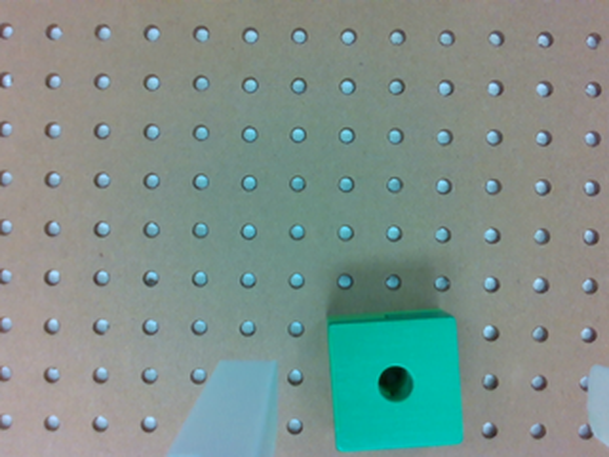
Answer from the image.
Say the depth of the green cube at <396, 379>. The camera is separated from the green cube at <396, 379> by 14.7 inches.
How far into the scene is the spot at pixel <236, 113>, counting from the camera? Looking through the camera, the spot at pixel <236, 113> is about 15.2 inches away.
In the actual world, the spot at pixel <217, 139> is how far from the green cube at <396, 379>? As the crow flies, the spot at pixel <217, 139> to the green cube at <396, 379> is 7.6 inches.
What's the depth to the spot at pixel <419, 389>? The camera is separated from the spot at pixel <419, 389> by 13.8 inches.
Could you work out the distance between the spot at pixel <533, 48> and the spot at pixel <236, 113>? The distance separating the spot at pixel <533, 48> and the spot at pixel <236, 113> is roughly 7.9 inches.
20 inches — is the spot at pixel <370, 166> closer than that to the camera? yes
